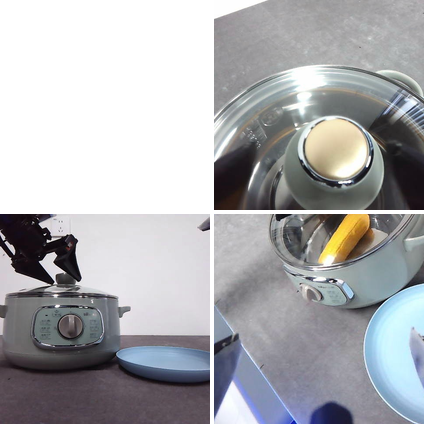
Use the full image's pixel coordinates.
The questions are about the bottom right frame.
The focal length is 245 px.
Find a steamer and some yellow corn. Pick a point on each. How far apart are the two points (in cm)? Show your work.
Steamer: pixel (367, 275), depth ≈ 33.3 cm
Yellow corn: pixel (346, 236), depth ≈ 40.9 cm
Gap across the image ≈ 7.4 cm
Depth gap = 40.9 - 33.3 = 7.6 cm
Straight-line distance = √(gap across the image² + depth gap²) = √(7.4² + 7.6²) = 10.6 cm
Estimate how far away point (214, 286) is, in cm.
60.7
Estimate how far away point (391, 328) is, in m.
0.38
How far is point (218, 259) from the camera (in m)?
0.66
